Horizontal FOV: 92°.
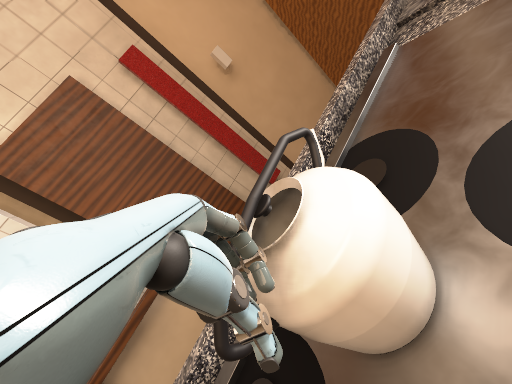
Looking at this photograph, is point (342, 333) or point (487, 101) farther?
point (487, 101)

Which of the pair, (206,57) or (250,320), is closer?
(250,320)

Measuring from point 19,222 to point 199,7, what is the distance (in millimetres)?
1620

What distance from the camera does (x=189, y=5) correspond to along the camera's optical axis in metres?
1.623

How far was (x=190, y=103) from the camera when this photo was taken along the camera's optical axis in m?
1.472

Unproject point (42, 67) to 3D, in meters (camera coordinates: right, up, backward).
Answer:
(-1.010, 0.589, -1.175)

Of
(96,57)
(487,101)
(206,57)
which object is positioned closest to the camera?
(487,101)

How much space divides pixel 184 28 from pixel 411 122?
1625 mm

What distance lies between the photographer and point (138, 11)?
147.6cm

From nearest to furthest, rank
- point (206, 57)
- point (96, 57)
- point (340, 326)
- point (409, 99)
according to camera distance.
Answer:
point (340, 326)
point (409, 99)
point (96, 57)
point (206, 57)

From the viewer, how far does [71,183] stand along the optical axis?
3.915ft

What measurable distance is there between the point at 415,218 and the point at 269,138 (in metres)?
1.598

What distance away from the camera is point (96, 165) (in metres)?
1.243

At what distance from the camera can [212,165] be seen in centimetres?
157.7

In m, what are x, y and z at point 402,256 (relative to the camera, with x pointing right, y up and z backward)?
(0.147, -0.065, -0.249)

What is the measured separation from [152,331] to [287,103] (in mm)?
1856

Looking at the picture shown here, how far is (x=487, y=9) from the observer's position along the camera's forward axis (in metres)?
0.540

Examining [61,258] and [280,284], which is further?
[280,284]

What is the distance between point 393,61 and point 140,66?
4.059 feet

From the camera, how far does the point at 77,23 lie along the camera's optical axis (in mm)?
1241

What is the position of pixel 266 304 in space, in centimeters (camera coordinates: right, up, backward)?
(1.1, -11.9, -26.3)

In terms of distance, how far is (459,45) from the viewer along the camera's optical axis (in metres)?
0.541

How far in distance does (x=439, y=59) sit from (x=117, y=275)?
0.747 meters
